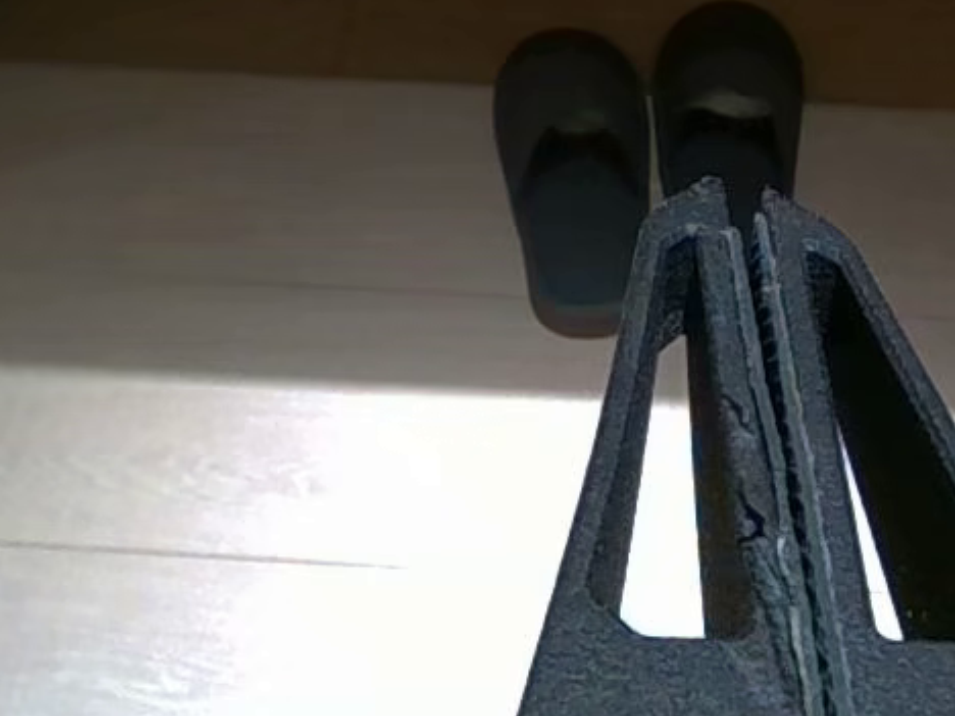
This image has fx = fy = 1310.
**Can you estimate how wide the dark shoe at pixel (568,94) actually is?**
96 mm

